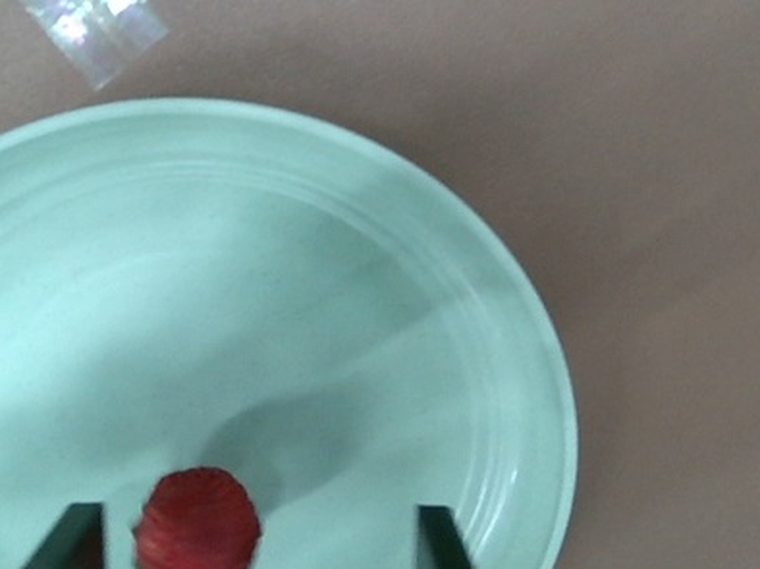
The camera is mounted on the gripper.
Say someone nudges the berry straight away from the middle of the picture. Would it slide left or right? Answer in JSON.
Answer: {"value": "left"}
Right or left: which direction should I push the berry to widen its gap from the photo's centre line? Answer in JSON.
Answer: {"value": "left"}
